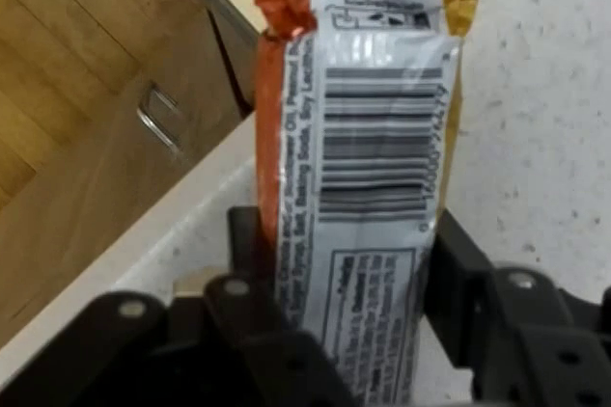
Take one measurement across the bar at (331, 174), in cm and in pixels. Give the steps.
Actual size ≈ 3.8 cm
Endpoints: (255, 171), (442, 179)
Apparent size = sqrt((442 - 255)^2 + (179 - 171)^2) = 187 px
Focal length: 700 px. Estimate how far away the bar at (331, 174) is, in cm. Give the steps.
Depth = focal length * actual size / apparent size = 700 * 3.8 / 187 = 14.2 cm
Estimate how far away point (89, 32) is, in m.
1.017
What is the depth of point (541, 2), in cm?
17.7
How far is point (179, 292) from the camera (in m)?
0.134
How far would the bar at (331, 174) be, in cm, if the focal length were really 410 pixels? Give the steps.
Depth = focal length * actual size / apparent size = 410 * 3.8 / 187 = 8.3 cm
